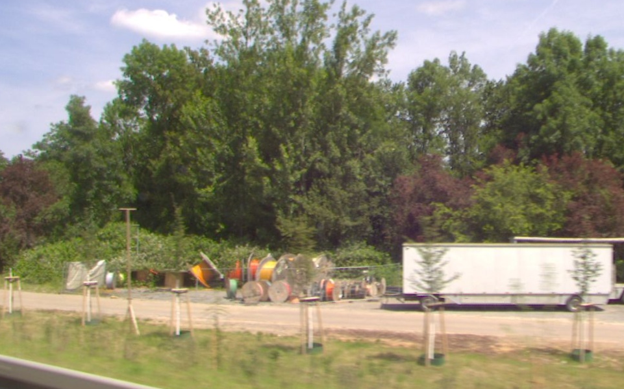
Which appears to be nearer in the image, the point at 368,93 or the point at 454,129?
the point at 368,93

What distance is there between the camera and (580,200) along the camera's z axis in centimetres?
3529

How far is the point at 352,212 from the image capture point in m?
45.2

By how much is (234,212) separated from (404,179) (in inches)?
547

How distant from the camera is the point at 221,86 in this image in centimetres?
5041

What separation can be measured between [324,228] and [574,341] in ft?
84.6

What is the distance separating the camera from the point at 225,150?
49.0 metres

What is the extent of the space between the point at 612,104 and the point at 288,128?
2451cm

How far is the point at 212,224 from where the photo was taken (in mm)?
50014

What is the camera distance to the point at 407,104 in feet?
195

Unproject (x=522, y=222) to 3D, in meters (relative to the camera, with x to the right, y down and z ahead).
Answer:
(12.49, 1.54, 36.49)

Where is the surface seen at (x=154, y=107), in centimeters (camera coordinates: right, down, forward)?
(-1502, -812, 6605)

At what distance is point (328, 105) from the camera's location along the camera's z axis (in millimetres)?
46024

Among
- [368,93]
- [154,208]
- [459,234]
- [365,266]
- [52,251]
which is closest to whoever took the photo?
[365,266]

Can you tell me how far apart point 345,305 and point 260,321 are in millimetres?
6086

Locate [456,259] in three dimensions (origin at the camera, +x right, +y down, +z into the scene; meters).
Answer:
(7.14, 3.11, 30.86)

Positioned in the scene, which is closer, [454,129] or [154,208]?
[454,129]

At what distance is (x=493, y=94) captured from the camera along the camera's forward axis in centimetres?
5847

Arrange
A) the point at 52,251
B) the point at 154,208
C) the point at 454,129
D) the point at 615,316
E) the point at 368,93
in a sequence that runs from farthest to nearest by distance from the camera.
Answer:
the point at 154,208
the point at 454,129
the point at 52,251
the point at 368,93
the point at 615,316

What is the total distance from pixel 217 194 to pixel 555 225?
24.3 metres

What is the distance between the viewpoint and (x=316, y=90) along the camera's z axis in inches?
1777

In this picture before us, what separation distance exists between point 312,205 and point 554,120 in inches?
680
